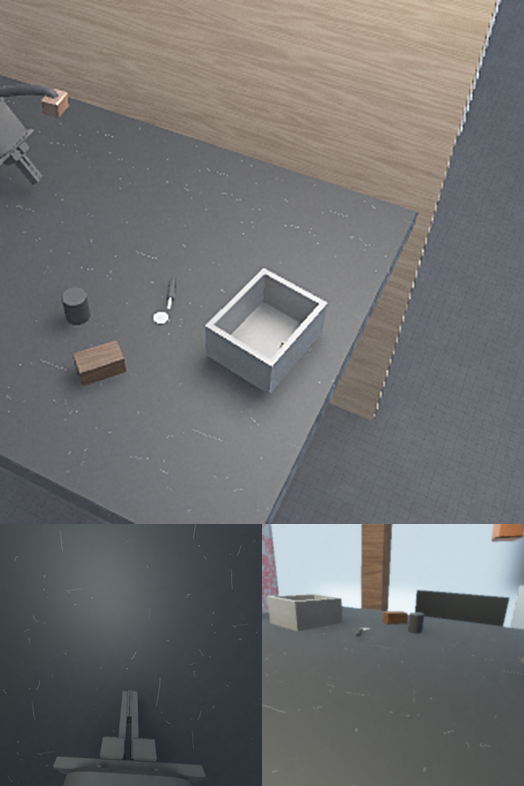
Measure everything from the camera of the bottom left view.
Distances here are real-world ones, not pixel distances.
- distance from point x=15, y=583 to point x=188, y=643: 9 inches
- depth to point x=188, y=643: 6 inches
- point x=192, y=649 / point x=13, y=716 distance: 10 inches
